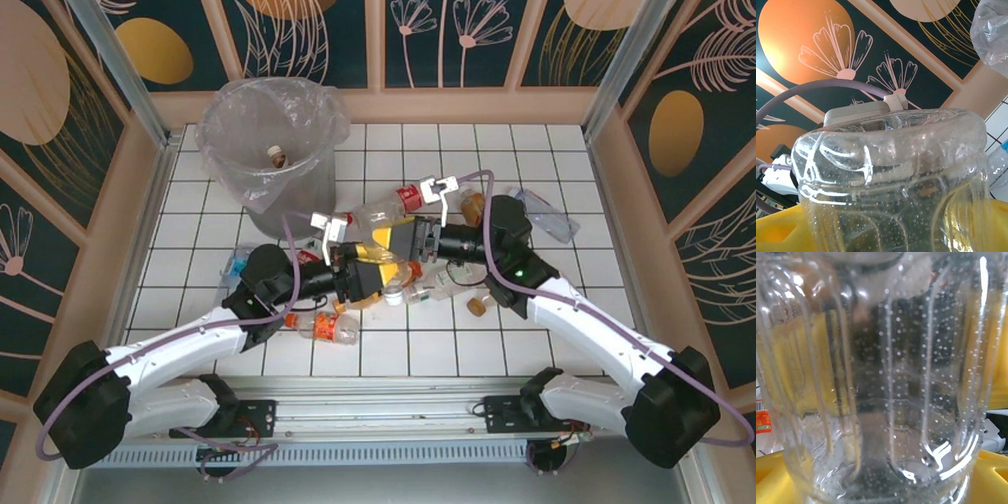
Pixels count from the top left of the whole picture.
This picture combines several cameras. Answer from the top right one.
How far from the camera would you say the surface at x=854, y=56 is (millimeters)? Digits only.

664

Let me know the depth of the surface at x=1001, y=195. Use millimeters. Digits only.

438

How far into the scene is the surface at x=1002, y=8, counting from the camera (millimeters)? Digits only.

336

What's the straight distance from the surface at x=1002, y=8 over to the surface at x=776, y=6 (millimeters)? Digits only.

570

I want to know how far the surface at x=777, y=180 is from the camera. Use millimeters. Digits only.

390

Depth to the surface at x=776, y=6, please. Use millimeters. Digits only.

622

Depth to the surface at x=905, y=44, please. Use millimeters. Digits only.

656

